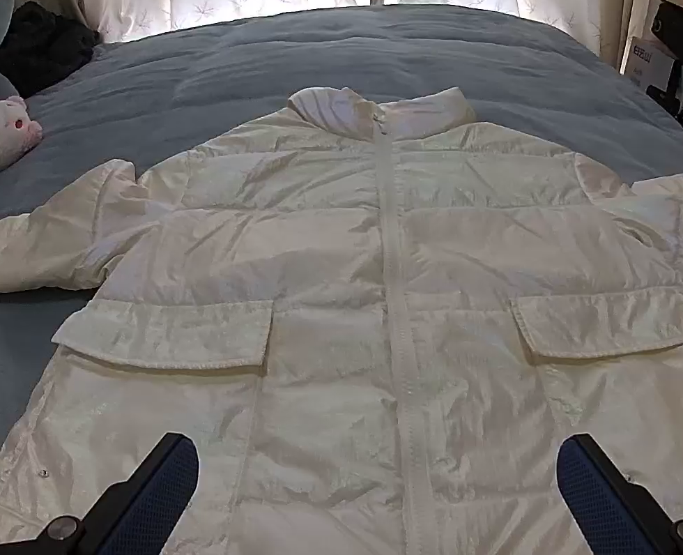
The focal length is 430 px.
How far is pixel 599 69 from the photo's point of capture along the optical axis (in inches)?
30.73

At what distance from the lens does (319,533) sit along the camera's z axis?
0.18 metres

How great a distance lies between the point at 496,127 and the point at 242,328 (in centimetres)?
40.0

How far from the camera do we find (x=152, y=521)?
0.255 ft

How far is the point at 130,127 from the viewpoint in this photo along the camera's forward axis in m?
0.65

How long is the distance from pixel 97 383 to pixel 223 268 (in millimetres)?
135

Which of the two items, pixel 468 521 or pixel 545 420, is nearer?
pixel 468 521

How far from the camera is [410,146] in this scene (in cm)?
47.6

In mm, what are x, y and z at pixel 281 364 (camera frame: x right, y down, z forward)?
(-40, 56, 276)

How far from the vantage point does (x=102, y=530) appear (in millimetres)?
63

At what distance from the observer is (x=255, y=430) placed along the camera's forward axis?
238mm

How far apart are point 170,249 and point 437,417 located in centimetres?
26.3

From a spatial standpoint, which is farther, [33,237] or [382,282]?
[33,237]

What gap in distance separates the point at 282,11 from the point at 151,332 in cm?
127.6

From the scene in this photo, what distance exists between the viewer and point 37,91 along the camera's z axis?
36.60 inches

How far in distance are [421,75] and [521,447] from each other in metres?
0.66

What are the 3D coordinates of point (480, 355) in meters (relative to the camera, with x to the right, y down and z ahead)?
(0.092, 0.051, 0.271)

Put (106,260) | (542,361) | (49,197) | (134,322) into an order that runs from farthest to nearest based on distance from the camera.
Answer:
(49,197) > (106,260) > (134,322) > (542,361)

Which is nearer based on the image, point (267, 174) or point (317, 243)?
point (317, 243)

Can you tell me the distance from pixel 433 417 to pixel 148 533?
194mm

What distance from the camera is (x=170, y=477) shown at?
0.09 m

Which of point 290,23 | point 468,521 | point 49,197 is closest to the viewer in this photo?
point 468,521

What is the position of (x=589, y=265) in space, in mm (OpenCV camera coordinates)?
(211, -14, 325)
